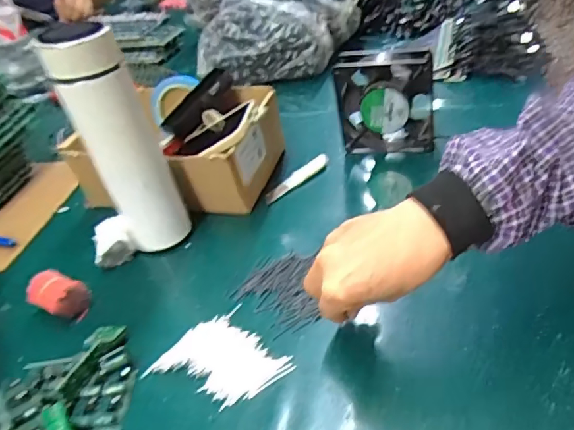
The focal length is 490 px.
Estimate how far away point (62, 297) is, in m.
0.47
